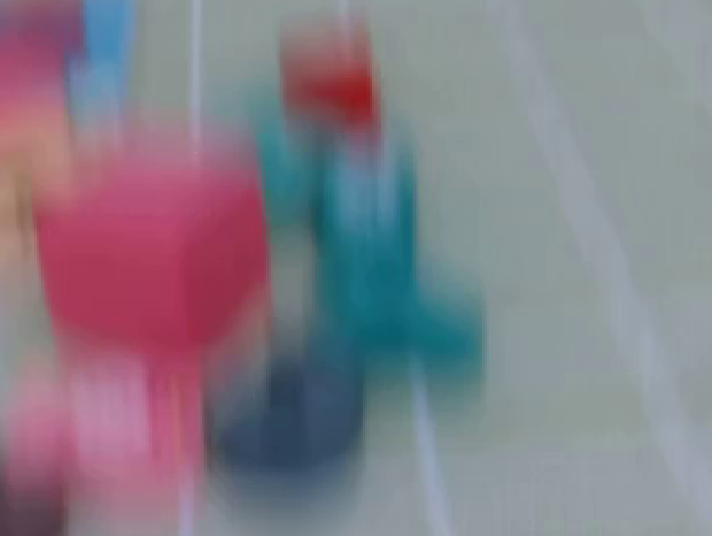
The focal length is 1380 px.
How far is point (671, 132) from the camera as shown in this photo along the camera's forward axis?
38.9 cm

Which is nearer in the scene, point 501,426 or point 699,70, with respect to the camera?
point 501,426

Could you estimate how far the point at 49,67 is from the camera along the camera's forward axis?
0.433 m

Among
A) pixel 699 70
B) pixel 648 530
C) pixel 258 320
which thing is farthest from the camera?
pixel 699 70

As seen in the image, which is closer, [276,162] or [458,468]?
[458,468]

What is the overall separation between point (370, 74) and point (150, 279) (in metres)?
0.129

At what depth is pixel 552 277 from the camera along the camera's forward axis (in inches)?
13.30

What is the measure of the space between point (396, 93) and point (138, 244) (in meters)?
0.145

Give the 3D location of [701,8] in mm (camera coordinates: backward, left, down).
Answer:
(-450, -108, -82)

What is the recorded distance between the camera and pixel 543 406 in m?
0.301

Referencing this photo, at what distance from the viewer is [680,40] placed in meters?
0.433

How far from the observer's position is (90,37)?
454mm

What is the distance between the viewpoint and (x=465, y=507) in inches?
10.92

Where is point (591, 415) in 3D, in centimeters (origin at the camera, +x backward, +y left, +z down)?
(-29.7, -4.9, 3.1)

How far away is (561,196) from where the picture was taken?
0.366 meters

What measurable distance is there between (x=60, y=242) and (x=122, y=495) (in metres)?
0.058

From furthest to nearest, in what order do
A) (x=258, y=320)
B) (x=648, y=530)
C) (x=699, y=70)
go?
(x=699, y=70), (x=258, y=320), (x=648, y=530)

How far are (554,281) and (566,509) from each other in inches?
2.96

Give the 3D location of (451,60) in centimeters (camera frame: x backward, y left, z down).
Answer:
(-43.1, -2.9, -6.4)

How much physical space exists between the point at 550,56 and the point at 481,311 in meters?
0.131

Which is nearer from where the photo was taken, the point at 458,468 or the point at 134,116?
the point at 458,468

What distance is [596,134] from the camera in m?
0.391

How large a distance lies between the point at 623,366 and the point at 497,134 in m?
0.105
